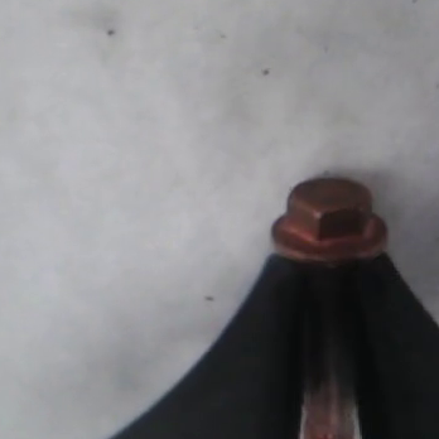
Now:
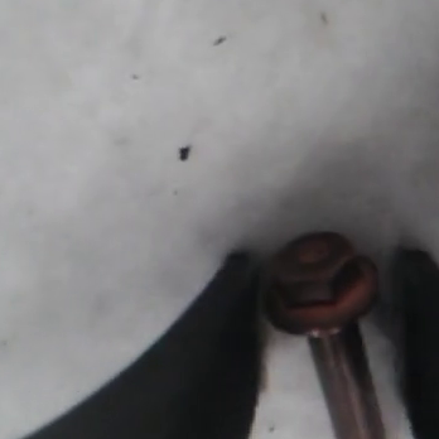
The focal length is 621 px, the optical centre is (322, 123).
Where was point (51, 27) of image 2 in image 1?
out of view
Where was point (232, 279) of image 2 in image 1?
on the gripper
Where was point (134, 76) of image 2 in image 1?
out of view
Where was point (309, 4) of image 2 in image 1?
out of view
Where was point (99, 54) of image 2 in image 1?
out of view
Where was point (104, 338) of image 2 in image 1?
out of view
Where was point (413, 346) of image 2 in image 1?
on the gripper
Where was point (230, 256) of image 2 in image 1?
on the gripper
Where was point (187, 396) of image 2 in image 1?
on the gripper
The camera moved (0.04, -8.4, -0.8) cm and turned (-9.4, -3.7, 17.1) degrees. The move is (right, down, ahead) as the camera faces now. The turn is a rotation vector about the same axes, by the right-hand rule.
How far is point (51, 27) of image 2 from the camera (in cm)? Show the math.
Same point in image 1: out of view, so can't triangulate
Estimated depth: about 9.9 cm
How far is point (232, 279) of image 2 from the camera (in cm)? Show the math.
Same point in image 1: it moves with the camera, so can't triangulate
Estimated depth: about 10.2 cm
